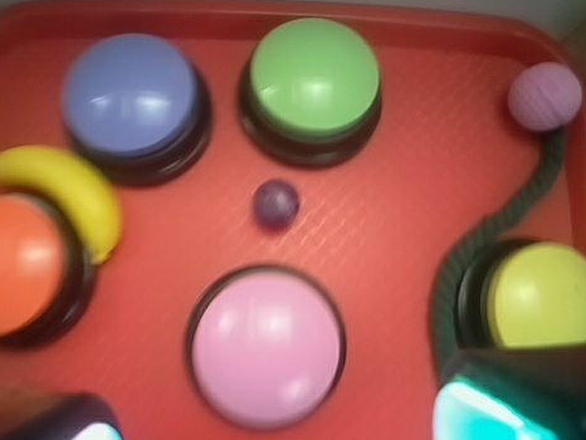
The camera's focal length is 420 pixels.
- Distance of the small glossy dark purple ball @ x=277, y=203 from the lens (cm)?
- around 22.6 cm
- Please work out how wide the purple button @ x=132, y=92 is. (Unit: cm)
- around 8.6 cm
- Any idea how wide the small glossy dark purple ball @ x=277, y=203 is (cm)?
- around 2.5 cm
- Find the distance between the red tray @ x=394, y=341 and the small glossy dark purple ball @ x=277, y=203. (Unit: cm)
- around 10.3 cm
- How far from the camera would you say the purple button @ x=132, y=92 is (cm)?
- around 22.0 cm
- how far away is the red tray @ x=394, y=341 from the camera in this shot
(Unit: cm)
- around 23.8 cm
